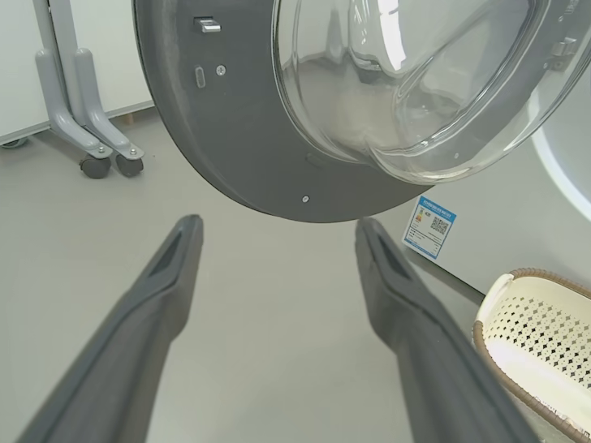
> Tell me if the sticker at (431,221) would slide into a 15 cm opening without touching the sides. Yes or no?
yes
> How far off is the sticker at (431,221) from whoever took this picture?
~27.0 in
